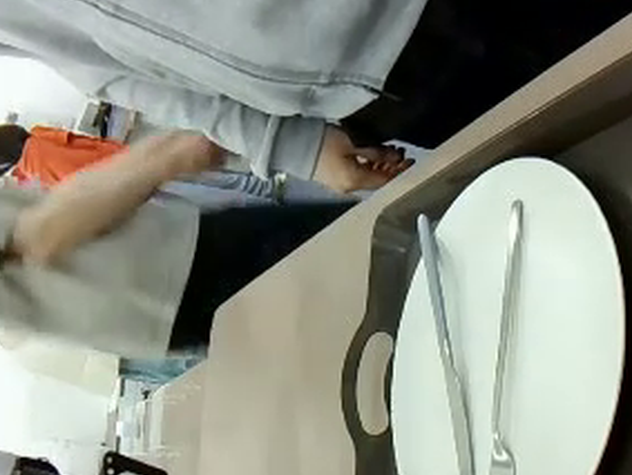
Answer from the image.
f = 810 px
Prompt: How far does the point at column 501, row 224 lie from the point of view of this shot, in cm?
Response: The point at column 501, row 224 has a depth from the camera of 52.1 centimetres.

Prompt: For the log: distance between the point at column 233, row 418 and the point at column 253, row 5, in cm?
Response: The vector from the point at column 233, row 418 to the point at column 253, row 5 has a length of 64.4 centimetres.

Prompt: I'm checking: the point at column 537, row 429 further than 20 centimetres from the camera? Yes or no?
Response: Yes

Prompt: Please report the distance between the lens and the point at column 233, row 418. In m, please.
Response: The point at column 233, row 418 sits 1.127 metres from the camera.

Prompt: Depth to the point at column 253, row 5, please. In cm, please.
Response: The point at column 253, row 5 lies at roughly 67.0 centimetres from the camera.

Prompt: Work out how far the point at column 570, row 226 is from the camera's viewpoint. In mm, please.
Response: The depth of the point at column 570, row 226 is 448 millimetres.

